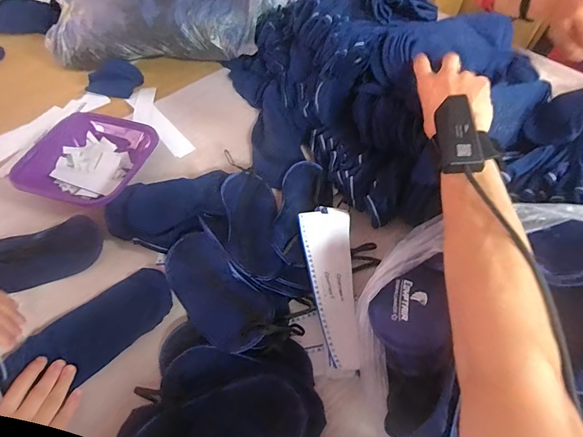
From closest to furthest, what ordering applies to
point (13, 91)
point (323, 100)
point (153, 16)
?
1. point (323, 100)
2. point (153, 16)
3. point (13, 91)

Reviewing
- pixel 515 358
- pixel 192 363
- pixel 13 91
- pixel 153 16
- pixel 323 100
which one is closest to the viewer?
pixel 515 358

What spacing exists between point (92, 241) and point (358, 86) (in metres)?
0.461

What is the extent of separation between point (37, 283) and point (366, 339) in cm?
44.9

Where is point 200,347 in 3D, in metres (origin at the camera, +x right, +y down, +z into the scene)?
(-0.109, 0.154, 0.447)

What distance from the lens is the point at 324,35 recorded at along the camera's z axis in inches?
21.20

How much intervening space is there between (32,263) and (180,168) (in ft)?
0.839

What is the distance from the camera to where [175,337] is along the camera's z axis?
463 mm

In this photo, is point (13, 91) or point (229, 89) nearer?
point (229, 89)

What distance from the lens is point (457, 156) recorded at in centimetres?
32.1

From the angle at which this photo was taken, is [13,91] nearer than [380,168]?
No

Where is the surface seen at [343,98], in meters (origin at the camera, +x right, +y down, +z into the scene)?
(0.083, -0.190, 0.585)

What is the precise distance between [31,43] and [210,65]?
0.435 m

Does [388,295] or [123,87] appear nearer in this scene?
[388,295]

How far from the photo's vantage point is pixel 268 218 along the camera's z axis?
54.6cm

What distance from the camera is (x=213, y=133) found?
2.266ft

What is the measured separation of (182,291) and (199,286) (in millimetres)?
25

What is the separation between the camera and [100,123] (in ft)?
2.158

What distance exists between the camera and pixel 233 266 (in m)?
0.493

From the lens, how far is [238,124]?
0.698 metres

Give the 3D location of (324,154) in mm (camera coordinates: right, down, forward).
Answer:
(52, -104, 595)

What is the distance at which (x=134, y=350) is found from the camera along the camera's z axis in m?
0.463

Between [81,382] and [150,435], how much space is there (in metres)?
0.120
